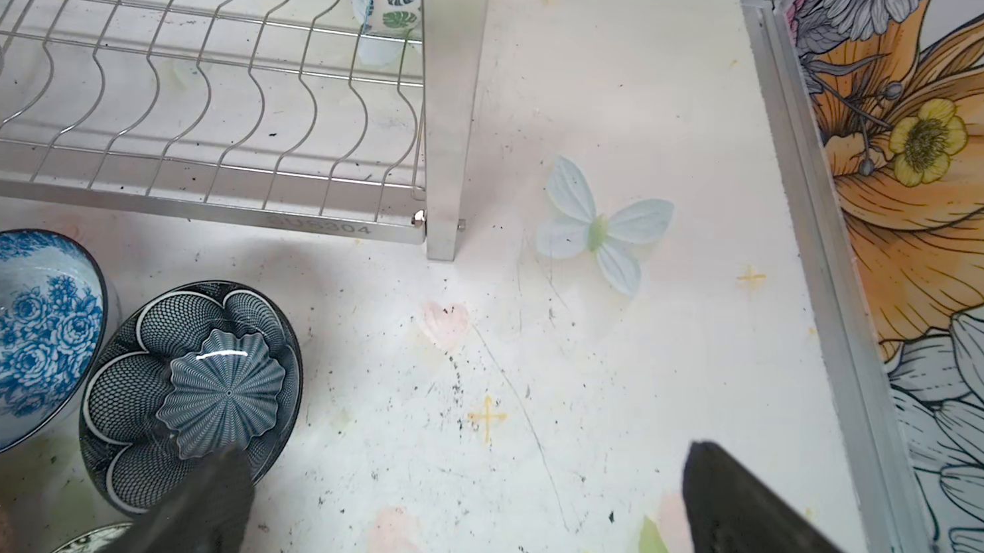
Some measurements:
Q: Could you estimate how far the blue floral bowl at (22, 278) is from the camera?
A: 290 millimeters.
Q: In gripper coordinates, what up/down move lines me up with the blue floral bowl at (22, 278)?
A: Down: 77 millimeters.
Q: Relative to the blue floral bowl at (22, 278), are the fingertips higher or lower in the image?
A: Lower.
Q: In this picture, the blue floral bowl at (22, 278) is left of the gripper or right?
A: Left.
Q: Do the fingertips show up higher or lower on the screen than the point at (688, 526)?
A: Higher.
